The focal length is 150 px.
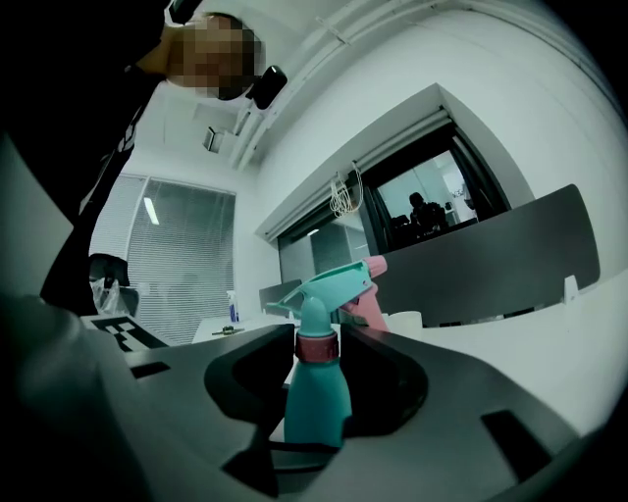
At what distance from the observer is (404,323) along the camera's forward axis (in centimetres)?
27.6

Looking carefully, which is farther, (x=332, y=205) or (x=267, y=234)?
(x=267, y=234)

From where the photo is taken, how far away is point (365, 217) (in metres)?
0.948

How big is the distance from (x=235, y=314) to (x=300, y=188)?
1.108 meters

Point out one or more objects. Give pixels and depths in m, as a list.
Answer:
- red collar (316,346): 0.092 m

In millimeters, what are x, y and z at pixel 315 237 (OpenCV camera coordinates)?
(8, -196, 1778)

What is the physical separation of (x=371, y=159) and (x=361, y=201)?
0.301 meters

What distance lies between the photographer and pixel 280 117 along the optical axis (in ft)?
4.912

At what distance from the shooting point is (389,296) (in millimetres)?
445

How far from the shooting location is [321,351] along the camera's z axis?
3.59 inches

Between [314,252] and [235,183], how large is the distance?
1459mm

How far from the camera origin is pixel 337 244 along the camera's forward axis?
151.4cm

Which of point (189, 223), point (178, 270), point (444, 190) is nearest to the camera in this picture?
point (444, 190)

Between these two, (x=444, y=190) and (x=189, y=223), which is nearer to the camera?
(x=444, y=190)

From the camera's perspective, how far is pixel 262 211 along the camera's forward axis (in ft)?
5.531

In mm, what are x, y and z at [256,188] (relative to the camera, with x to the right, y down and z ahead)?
(-851, -957, 1999)

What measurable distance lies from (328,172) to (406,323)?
1070mm

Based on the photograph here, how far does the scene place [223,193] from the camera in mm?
1690
